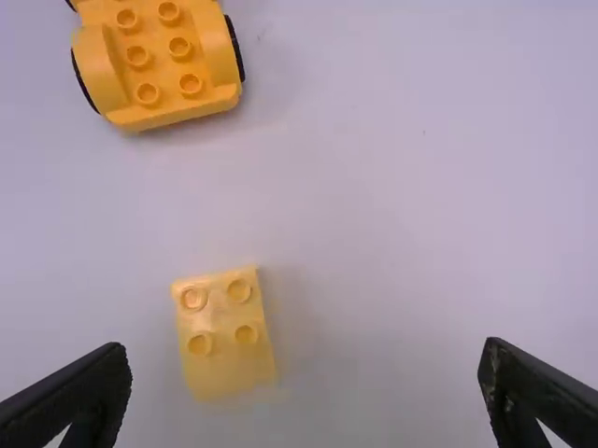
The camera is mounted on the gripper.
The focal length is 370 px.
Is the studded yellow block seen at (227, 358) right of the gripper or left of it? Answer: Aligning the TCP with the studded yellow block seen at (227, 358) requires a shift to the left.
Let me know the depth of the studded yellow block seen at (227, 358). Answer: From the lens, the studded yellow block seen at (227, 358) is about 128 mm away.
